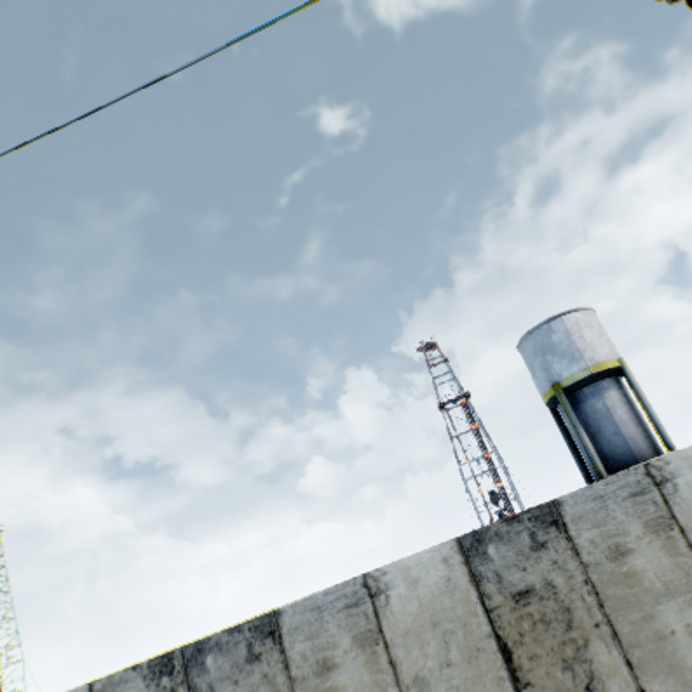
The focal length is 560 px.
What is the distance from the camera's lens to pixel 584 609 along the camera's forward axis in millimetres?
6072

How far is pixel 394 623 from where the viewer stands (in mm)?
6521

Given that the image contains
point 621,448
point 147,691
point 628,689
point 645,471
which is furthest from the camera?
point 621,448

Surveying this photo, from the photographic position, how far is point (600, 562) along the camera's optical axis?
621 cm

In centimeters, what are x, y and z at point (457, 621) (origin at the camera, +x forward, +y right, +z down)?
(636, 133, 323)

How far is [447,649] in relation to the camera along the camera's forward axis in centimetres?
628

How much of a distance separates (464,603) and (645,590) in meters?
2.05

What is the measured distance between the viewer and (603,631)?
594 cm

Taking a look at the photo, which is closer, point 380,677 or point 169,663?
point 380,677

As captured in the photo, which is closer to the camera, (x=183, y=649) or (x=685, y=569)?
(x=685, y=569)

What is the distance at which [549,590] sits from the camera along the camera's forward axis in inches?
245

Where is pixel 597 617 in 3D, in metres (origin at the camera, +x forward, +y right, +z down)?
(6.01, 2.85, 3.08)

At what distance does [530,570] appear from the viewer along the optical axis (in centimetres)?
636

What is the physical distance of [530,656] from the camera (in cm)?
603

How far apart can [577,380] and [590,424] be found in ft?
6.57

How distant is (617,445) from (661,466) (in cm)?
1869

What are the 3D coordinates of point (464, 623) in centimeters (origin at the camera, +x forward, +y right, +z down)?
(633, 141, 324)

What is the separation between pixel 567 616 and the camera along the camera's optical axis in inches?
240

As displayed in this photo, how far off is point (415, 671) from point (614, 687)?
2.16 metres

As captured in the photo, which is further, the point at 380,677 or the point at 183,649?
the point at 183,649

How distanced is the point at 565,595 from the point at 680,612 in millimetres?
1225

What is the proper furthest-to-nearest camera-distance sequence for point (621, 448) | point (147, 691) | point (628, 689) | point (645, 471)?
point (621, 448)
point (147, 691)
point (645, 471)
point (628, 689)

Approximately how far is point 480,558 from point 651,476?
2.29m
